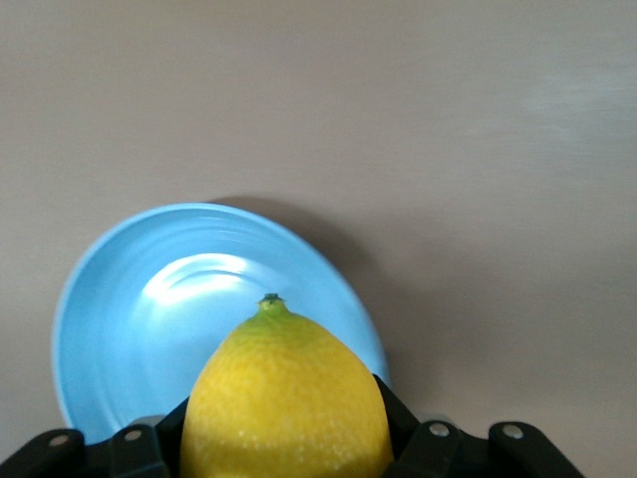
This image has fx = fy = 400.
Q1. Length of the straight line joining the lemon at pixel column 285, row 400 and the spot at column 46, row 122?
A: 0.243 m
B: 0.432 m
C: 0.766 m
A1. A

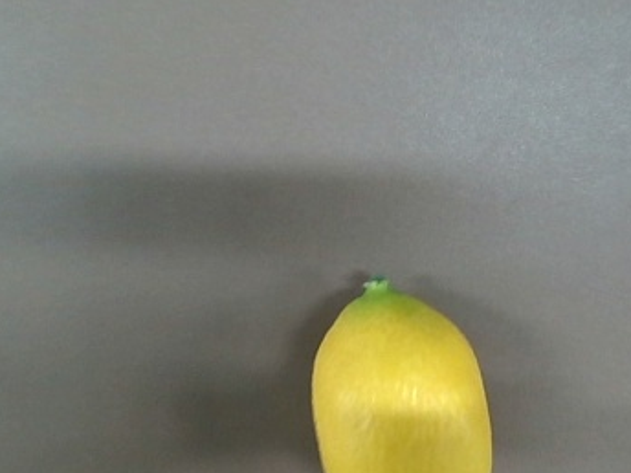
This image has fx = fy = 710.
Q2. Length of the straight line joining the yellow lemon at pixel column 402, row 415 and the spot at column 54, row 360?
A: 0.036 m
B: 0.094 m
C: 0.058 m
D: 0.151 m
A2. D

